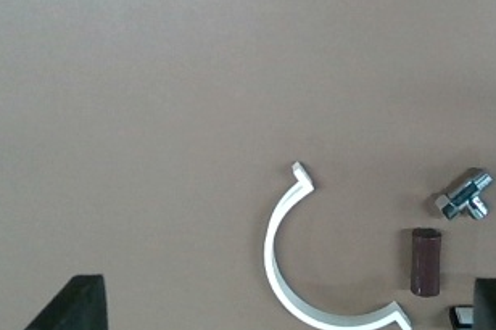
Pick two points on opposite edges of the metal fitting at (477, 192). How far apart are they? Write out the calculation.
Physical span: about 5.8 cm
Endpoints: (449, 218), (493, 178)
Apparent span = sqrt((493 - 449)^2 + (218 - 178)^2) = 59 px
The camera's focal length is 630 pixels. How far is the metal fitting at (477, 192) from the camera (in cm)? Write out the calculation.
Depth = focal length * physical span / apparent span = 630 * 5.8 / 59 = 61.9 cm
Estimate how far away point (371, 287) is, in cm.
63.4
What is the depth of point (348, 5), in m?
0.607
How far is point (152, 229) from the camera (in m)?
0.625
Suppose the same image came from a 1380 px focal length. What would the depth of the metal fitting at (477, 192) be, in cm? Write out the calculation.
Depth = focal length * physical span / apparent span = 1380 * 5.8 / 59 = 135.7 cm
